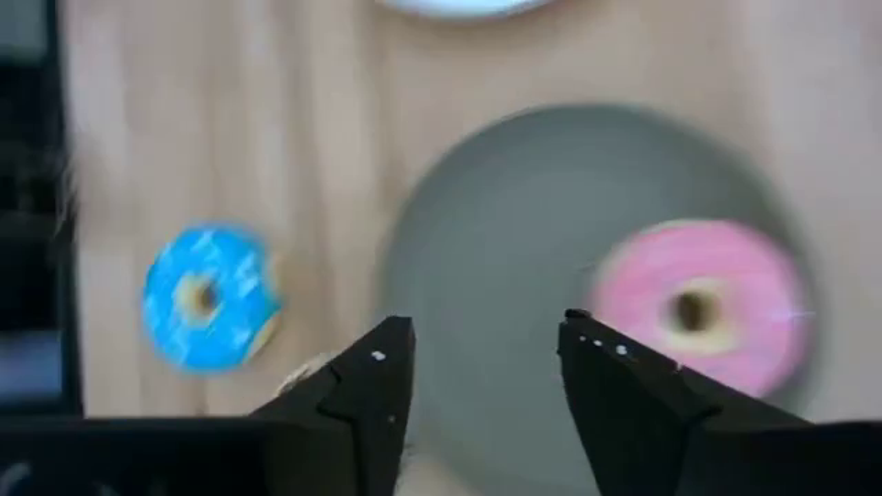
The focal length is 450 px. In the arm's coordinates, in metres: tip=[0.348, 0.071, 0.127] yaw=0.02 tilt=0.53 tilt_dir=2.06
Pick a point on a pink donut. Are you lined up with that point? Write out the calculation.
Pink donut: pixel (696, 310)
Going straight down, the gripper lands at: (526, 311)
Error right in the image ~ 0.072 m
Error up in the image ~ 0.002 m
Image right, in the arm's axes = (cos(yaw), sin(yaw)) = (cos(0.02), sin(0.02)) = (1.000, 0.020)
Image up, in the arm's axes = (-sin(yaw), cos(yaw)) = (-0.020, 1.000)
Move = error right * image right + error up * image up = 0.072 * (1.000, 0.020) + 0.002 * (-0.020, 1.000) = (0.072, 0.003) m
Target = tip + move = (0.348, 0.071) + (0.072, 0.003) = (0.420, 0.074) m
Distance to move = sqrt(0.072**2 + 0.003**2) = 0.072 m
Lined up (within 0.02 m)? 0.072 >= 0.02, so no
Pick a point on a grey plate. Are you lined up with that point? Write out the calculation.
Grey plate: pixel (524, 236)
Going straight down, the gripper lands at: (526, 311)
Error right in the image ~ 0.000 m
Error up in the image ~ 0.039 m
Image right, in the arm's axes = (cos(yaw), sin(yaw)) = (cos(0.02), sin(0.02)) = (1.000, 0.020)
Image up, in the arm's axes = (-sin(yaw), cos(yaw)) = (-0.020, 1.000)
Move = error right * image right + error up * image up = 0.000 * (1.000, 0.020) + 0.039 * (-0.020, 1.000) = (-0.001, 0.039) m
Target = tip + move = (0.348, 0.071) + (-0.001, 0.039) = (0.347, 0.110) m
Distance to move = sqrt((-0.001)**2 + 0.039**2) = 0.039 m
Lined up (within 0.02 m)? 0.039 >= 0.02, so no
